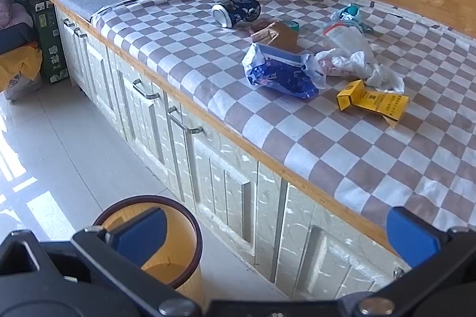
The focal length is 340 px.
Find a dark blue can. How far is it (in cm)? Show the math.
Location: (237, 12)
Edges: (213, 18), (261, 5)
Size in pixels = sqrt((261 - 213)**2 + (18 - 5)**2) = 50 px
Physical size ~ 11.1 cm
Depth = focal length * physical size / size in pixels = 340 * 11.1 / 50 = 75.5 cm
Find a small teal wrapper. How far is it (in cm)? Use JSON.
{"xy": [347, 13], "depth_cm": 72.4}
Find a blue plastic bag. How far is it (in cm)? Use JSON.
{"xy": [279, 73], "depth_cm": 51.3}
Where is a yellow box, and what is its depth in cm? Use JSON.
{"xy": [372, 100], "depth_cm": 48.9}
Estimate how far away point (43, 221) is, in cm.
88.0
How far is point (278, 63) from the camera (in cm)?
52.0
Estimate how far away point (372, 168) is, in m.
0.413
